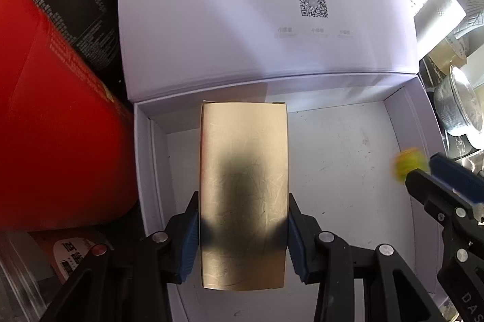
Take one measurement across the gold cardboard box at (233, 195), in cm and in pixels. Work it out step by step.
Physical size ≈ 4.3 cm
Opposite edges: (199, 195), (287, 197)
Size in pixels = √((287 - 199)² + (197 - 195)²) = 88 px
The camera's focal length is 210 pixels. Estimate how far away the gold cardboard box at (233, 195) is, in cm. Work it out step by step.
Distance from the camera = focal length · physical size / size in pixels = 210 · 4.3 / 88 = 10.3 cm
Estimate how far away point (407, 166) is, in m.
0.116
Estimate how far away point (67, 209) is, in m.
0.069
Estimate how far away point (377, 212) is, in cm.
14.9
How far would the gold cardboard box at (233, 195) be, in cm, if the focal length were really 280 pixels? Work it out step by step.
Distance from the camera = focal length · physical size / size in pixels = 280 · 4.3 / 88 = 13.7 cm
